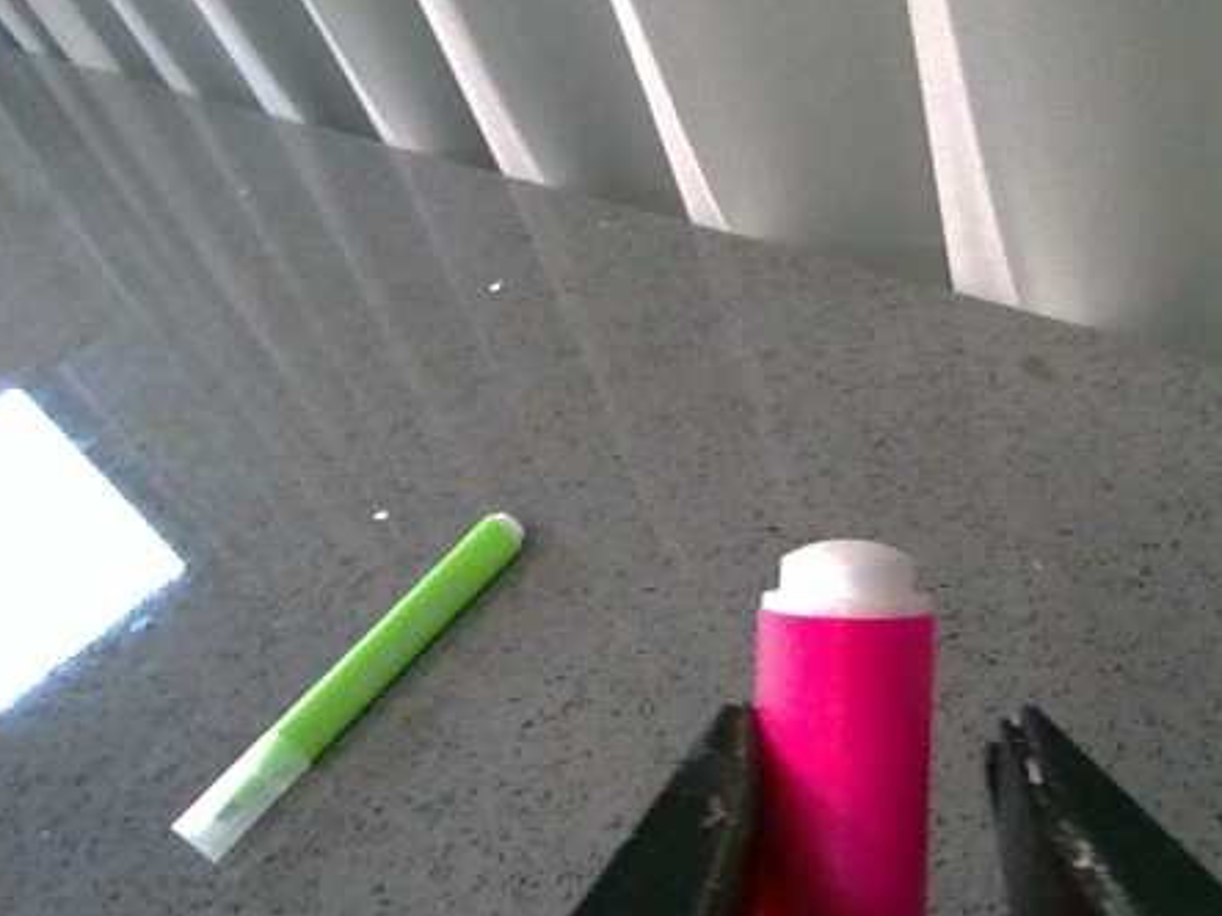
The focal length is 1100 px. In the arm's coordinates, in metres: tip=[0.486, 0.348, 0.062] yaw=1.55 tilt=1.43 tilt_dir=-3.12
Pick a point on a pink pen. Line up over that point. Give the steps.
Pink pen: pixel (848, 627)
Where the gripper would land: (852, 737)
Offset right in the picture: about 0.004 m
Offset up in the picture: about -0.002 m
Picture right, in the arm's axes = (cos(yaw), sin(yaw)) = (cos(1.55), sin(1.55)) = (0.021, 1.000)
Picture up, in the arm's axes = (-sin(yaw), cos(yaw)) = (-1.000, 0.021)
Move = offset right * picture right + offset up * picture up = 0.004 * (0.021, 1.000) + (-0.002) * (-1.000, 0.021) = (0.002, 0.004) m
New position = tip + move = (0.486, 0.348) + (0.002, 0.004) = (0.488, 0.352) m
Distance to move = sqrt(0.002^2 + 0.004^2) = 0.004 m
Lined up already (within 0.02 m)? 0.004 < 0.02, so yes
